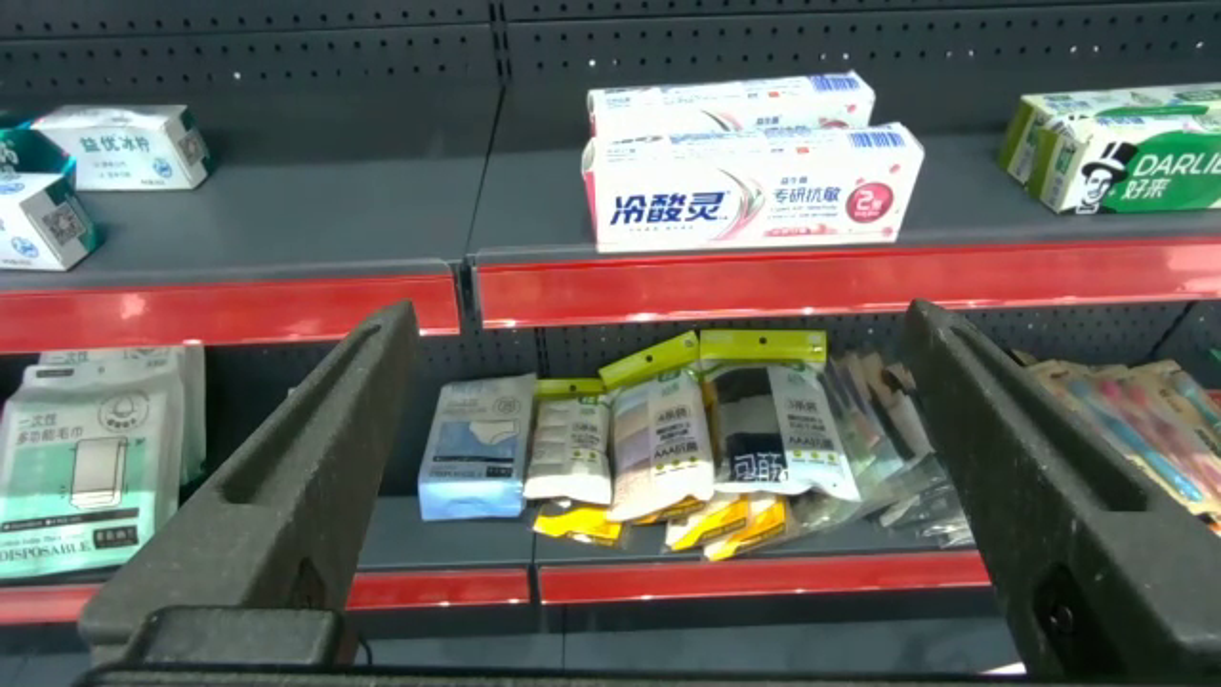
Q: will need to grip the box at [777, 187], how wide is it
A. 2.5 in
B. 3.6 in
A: A
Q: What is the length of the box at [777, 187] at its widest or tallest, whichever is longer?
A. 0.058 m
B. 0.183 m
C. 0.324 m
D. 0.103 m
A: B
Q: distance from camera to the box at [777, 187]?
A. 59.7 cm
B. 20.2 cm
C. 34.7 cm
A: C
